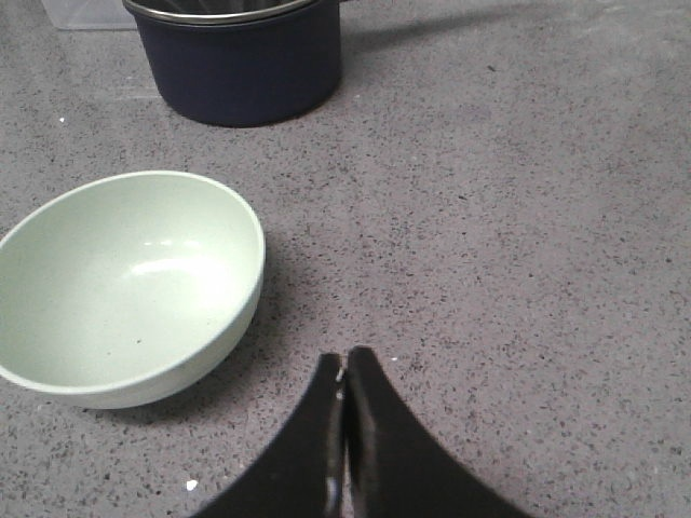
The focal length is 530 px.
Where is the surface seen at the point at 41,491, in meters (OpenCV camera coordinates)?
(-0.134, 0.109, 0.239)

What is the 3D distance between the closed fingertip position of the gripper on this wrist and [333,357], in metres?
0.013

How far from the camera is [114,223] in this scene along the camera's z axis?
309mm

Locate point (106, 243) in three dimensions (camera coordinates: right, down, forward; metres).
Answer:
(-0.136, -0.002, 0.309)

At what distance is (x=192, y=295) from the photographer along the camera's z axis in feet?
1.015

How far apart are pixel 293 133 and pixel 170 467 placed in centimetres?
25.8

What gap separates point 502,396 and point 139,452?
175 mm

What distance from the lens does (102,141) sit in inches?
16.33

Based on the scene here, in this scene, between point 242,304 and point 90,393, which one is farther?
point 242,304

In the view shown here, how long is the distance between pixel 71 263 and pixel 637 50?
1.627 feet

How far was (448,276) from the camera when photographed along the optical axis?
31.4cm

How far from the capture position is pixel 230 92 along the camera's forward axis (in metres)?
0.395

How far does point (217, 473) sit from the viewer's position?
0.795ft

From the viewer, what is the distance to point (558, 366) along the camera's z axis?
0.894ft

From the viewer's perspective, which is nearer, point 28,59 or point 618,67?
point 618,67

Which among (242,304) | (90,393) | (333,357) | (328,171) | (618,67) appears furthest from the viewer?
(618,67)

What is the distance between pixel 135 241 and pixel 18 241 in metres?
0.060

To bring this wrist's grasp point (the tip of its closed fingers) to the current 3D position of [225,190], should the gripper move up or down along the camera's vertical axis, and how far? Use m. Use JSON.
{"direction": "up", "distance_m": 0.062}

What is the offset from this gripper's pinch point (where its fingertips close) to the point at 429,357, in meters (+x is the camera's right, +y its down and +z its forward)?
(0.042, 0.026, 0.161)

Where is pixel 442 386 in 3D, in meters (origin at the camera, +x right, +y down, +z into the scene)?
(0.050, 0.070, 0.266)

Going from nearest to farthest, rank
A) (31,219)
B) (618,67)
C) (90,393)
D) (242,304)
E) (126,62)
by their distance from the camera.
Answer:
(90,393) → (242,304) → (31,219) → (618,67) → (126,62)

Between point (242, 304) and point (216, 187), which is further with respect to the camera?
point (216, 187)

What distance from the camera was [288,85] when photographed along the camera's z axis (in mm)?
404

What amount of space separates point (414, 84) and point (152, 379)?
339mm

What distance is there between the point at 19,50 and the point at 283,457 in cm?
58.4

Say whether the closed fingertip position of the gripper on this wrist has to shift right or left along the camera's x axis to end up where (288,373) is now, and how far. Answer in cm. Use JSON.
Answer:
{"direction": "left", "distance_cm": 3.1}

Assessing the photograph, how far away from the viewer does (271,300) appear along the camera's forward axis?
0.308m
